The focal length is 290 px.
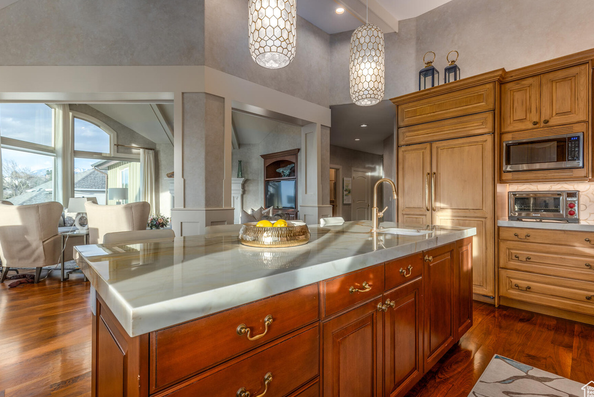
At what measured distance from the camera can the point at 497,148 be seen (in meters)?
2.92

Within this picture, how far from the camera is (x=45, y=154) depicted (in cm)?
657

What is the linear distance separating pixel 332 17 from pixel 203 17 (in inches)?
73.6

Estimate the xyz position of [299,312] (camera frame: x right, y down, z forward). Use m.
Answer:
(0.01, 0.36, 0.91)

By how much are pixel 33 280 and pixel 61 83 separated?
2539 mm

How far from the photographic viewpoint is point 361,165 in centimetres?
875

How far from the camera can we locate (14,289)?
138 inches

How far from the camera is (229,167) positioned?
11.3ft

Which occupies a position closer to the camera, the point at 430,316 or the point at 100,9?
the point at 430,316

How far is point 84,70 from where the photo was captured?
3.30 m

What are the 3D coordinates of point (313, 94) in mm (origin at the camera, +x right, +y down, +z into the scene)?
(260, -1587, 4454)

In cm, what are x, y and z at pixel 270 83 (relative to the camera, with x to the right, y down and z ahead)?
(-35, -153, 391)

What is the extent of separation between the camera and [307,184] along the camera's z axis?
4.63 meters

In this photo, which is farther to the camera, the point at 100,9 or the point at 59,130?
the point at 59,130

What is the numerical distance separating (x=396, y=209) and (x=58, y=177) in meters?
7.53

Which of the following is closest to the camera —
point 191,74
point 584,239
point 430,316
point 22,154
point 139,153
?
point 430,316

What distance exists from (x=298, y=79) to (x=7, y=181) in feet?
20.1

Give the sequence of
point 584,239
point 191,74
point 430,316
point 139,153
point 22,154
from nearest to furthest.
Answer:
point 430,316
point 584,239
point 191,74
point 22,154
point 139,153

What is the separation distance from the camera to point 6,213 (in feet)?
12.0

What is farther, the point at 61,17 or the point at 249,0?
the point at 61,17

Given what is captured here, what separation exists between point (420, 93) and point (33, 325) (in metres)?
4.50

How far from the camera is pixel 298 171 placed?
20.6ft

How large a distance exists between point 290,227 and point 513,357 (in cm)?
193
